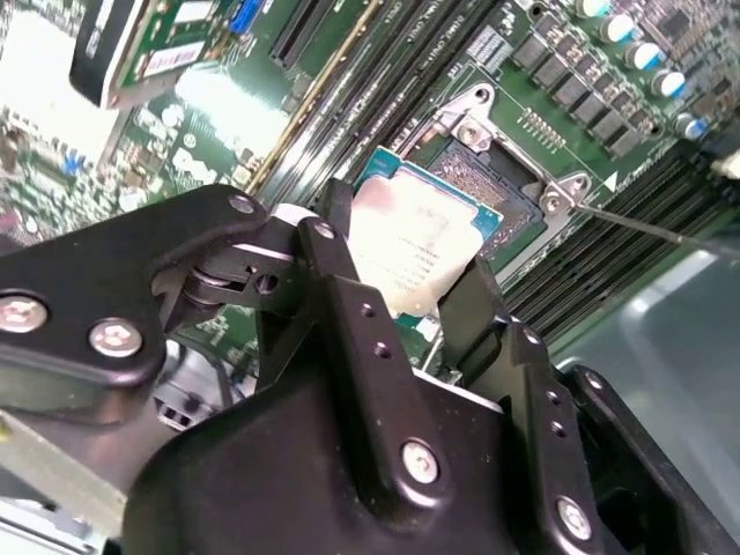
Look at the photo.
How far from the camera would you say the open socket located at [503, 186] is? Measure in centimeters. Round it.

Approximately 19 cm.

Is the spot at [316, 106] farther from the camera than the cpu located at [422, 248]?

Yep.

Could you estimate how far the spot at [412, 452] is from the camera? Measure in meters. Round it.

That's 0.06 m.

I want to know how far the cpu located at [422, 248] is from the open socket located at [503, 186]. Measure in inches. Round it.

~3 in

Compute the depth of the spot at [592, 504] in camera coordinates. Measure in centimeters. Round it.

I'd say 7 cm.

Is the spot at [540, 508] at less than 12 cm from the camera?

Yep.

